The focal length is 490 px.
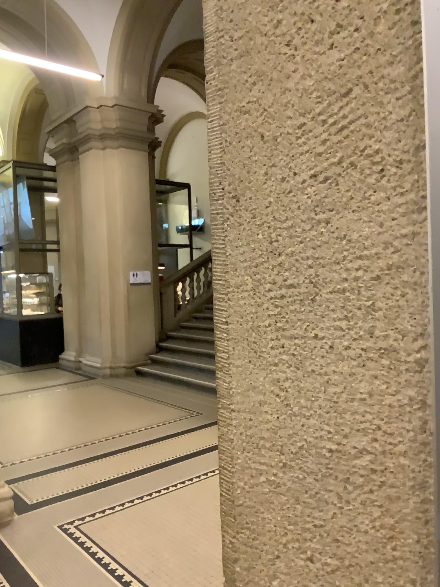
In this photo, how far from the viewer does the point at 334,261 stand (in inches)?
13.3

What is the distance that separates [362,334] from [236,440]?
0.16m

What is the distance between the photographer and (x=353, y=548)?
340mm

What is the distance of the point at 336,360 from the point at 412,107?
0.55ft

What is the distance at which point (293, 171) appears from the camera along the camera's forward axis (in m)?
0.36

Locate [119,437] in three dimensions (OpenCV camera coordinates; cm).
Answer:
(-101, 153, 497)

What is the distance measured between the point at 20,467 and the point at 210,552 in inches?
83.5

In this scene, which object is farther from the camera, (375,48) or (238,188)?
(238,188)

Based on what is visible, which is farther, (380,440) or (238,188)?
(238,188)

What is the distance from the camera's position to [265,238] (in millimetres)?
388

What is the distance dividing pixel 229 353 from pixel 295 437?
93 millimetres

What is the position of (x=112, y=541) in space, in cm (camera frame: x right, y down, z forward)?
(-67, 160, 309)

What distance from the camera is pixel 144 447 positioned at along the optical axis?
4703 millimetres

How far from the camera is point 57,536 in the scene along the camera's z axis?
3160 mm

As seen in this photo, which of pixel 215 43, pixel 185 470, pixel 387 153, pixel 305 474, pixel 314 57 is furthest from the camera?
pixel 185 470

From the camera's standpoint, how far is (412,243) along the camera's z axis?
0.97 ft

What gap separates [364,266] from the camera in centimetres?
32

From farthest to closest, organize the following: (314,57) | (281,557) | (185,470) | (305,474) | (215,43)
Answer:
(185,470) → (215,43) → (281,557) → (305,474) → (314,57)

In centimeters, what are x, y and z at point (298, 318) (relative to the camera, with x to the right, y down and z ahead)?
(6, 2, 37)

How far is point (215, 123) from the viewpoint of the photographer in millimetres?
439

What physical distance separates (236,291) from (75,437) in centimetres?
503

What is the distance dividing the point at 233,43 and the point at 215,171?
0.11m

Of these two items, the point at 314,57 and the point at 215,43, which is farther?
the point at 215,43
